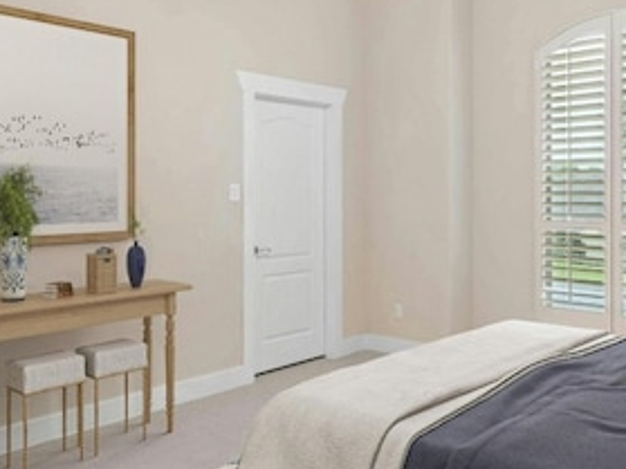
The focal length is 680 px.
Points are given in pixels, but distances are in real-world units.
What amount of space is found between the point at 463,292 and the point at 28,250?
2925 mm

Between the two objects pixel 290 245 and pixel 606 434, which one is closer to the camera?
pixel 606 434

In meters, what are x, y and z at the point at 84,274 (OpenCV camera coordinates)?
(-1.20, 0.22, 3.92)

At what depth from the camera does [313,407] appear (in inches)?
82.1

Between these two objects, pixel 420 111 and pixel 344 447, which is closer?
pixel 344 447

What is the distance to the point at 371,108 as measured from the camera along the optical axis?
548 cm

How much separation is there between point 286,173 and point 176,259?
43.0 inches

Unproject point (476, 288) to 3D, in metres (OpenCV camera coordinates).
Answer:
(1.26, 0.41, 5.06)

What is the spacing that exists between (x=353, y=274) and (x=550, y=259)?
5.27 feet

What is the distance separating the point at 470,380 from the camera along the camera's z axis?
2195 mm

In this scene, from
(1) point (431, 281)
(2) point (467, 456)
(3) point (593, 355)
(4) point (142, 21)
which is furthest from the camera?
(1) point (431, 281)

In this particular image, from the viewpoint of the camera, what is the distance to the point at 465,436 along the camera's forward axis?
1771 millimetres

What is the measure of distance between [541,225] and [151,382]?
2703 mm

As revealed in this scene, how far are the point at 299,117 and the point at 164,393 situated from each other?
2.12 m

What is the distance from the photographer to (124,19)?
406cm

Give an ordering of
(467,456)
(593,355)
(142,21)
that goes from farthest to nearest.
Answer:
1. (142,21)
2. (593,355)
3. (467,456)

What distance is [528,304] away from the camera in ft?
15.4

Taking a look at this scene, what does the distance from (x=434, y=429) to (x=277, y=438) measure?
20.4 inches

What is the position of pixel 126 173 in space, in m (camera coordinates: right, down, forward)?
(-1.01, -0.34, 4.05)

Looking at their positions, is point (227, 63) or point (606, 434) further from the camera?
point (227, 63)

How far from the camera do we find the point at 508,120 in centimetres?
481

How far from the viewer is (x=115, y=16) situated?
4023 millimetres

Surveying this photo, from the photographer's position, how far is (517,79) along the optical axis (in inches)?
187
